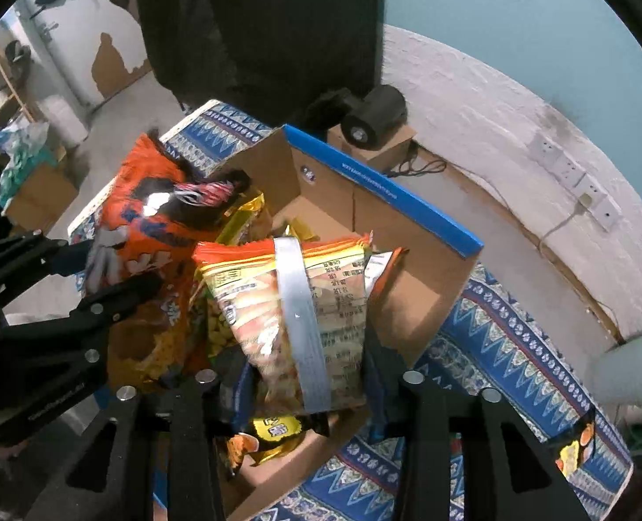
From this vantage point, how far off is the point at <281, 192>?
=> 31.9 centimetres
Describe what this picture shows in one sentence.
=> Black robotic grippers are over an open cardboard box of snack packets on a table covered with a blue and white patterned cloth, with a pale wall and power sockets behind.
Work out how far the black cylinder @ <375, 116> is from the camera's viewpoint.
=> 66.4 centimetres
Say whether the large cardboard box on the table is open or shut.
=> Open
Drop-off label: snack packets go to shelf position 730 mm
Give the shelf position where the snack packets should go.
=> 730 mm
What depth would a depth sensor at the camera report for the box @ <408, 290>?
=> 28.2 centimetres
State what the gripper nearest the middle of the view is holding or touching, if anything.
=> It appears to be holding an orange and clear snack packet with a grey strip down its middle.
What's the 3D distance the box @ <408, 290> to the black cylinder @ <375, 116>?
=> 57.6 centimetres
